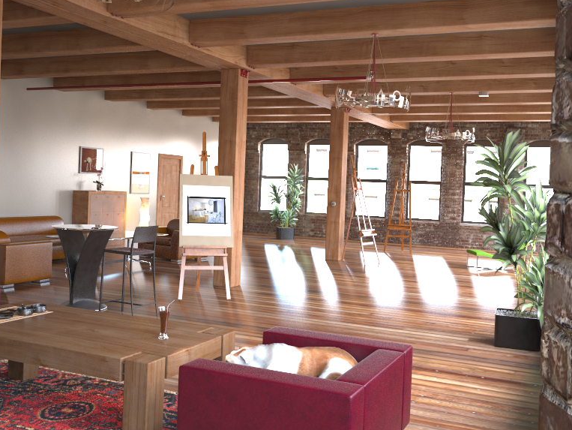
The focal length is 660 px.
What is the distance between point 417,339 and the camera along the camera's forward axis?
6.60 m

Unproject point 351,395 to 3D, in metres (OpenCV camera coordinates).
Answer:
(0.27, 0.76, 2.81)

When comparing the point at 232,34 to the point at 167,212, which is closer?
the point at 232,34

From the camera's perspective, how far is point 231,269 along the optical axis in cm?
938

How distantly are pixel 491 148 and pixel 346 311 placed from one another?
10.5 m

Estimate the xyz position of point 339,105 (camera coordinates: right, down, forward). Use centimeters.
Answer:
(57, -115, 693)

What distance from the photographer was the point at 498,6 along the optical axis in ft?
21.0

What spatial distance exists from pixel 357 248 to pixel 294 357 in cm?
1290

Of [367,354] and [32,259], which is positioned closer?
[367,354]

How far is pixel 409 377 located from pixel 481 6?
4203 millimetres

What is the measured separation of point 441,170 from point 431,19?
11.1 metres

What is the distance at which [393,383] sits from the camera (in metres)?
3.42

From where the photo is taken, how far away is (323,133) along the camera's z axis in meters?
18.6

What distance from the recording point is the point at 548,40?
24.8 feet

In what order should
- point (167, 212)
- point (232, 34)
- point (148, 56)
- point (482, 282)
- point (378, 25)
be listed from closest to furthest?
1. point (378, 25)
2. point (232, 34)
3. point (148, 56)
4. point (482, 282)
5. point (167, 212)

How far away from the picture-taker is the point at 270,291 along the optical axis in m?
9.20

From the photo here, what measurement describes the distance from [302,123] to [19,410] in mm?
15352

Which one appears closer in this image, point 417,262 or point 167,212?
point 417,262

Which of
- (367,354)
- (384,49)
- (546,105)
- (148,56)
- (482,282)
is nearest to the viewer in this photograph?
(367,354)

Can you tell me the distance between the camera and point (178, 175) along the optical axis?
54.6 feet

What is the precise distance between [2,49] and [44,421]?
265 inches

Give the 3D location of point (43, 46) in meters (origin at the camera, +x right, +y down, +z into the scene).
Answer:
(-3.23, -2.25, 8.81)

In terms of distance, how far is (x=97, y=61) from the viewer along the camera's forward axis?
33.7ft
